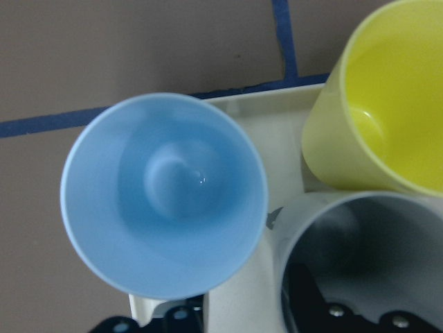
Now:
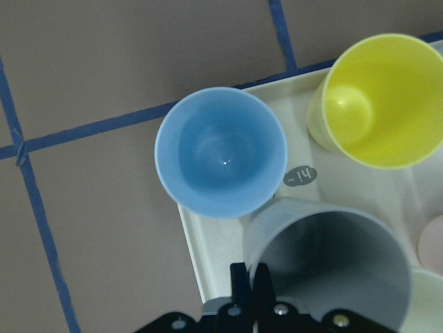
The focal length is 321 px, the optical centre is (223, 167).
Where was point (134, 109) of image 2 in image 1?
[77, 107]
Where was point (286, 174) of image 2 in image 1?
[269, 214]
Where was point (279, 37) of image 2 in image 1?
[279, 34]
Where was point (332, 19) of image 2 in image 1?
[350, 17]
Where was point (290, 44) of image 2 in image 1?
[292, 44]
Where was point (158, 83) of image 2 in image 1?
[113, 76]
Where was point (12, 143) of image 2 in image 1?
out of view
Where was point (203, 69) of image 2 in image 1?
[175, 63]
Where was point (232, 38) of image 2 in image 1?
[216, 27]
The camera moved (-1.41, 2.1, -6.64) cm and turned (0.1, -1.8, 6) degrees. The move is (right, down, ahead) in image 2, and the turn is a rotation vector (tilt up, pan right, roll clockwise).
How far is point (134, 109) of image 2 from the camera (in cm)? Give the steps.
In image 1: (77, 107)
Lens distortion: small
With the camera's turn undone = (77, 107) rotated by (-0.1, 1.8, -6) degrees = (84, 123)
Shift in x = 84 - 134 = -50 px
Pixels from centre = 84 - 223 = -139 px
Depth = (focal length * move right - pixels from centre * move ahead) / shift = (321 * (-1.41) - (-139) * (-6.64)) / (-50) = (-452.61 - 922.96) / (-50) = -1375.57 / (-50) = 27.5 cm
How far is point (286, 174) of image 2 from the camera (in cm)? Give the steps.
In image 1: (269, 214)
Lens distortion: small
With the camera's turn undone = (269, 214) rotated by (-0.1, 1.8, -6) degrees = (284, 209)
Shift in y = 209 - 174 = 35 px
Pixels from centre = 209 - 167 = 42 px
Depth = (focal length * move down - pixels from centre * move ahead) / shift = (321 * 2.1 - 42 * (-6.64)) / 35 = (674.1 - (-278.88)) / 35 = 952.98 / 35 = 27.2 cm
